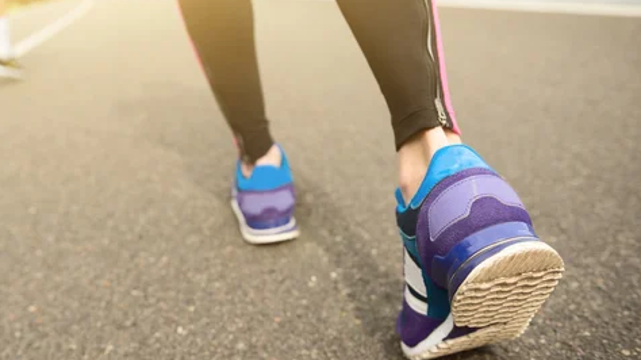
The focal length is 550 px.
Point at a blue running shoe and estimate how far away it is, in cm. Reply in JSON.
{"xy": [469, 259], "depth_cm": 38.1}
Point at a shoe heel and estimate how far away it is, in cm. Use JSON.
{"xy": [498, 276], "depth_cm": 37.4}
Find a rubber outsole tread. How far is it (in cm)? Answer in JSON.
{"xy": [501, 298], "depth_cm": 38.7}
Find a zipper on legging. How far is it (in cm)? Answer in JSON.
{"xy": [430, 35], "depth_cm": 46.5}
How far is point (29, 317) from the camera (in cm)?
58.6
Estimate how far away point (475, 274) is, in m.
0.373
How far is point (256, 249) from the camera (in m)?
0.668
